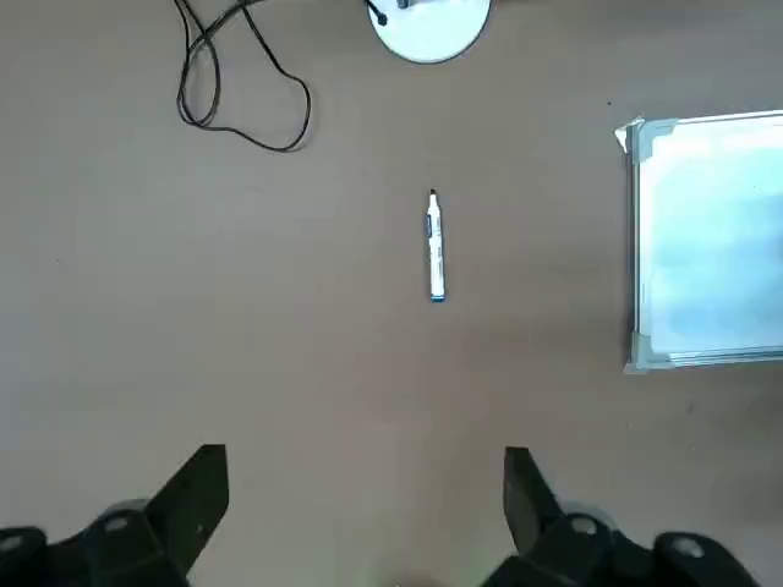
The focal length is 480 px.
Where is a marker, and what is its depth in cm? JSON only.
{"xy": [433, 210], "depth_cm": 57.4}
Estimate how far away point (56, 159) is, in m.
0.594
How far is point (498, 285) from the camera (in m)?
0.589
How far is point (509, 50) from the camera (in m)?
0.546
